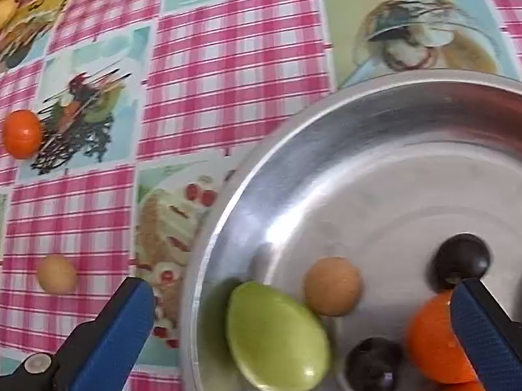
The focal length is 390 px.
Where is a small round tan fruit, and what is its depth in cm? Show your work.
Pixel: (331, 284)
Edge pixels: (332, 256), (332, 316)
Size in the image = 316 - 256 = 60 px
Physical size ≈ 2.7 cm
Distance = focal length × physical size / size in the image = 390 × 2.7 / 60 = 17.6 cm
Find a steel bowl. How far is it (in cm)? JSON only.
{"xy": [398, 163], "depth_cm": 19.8}
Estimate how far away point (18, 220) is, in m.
0.234
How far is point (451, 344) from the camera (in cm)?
13.1
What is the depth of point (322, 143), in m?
0.188
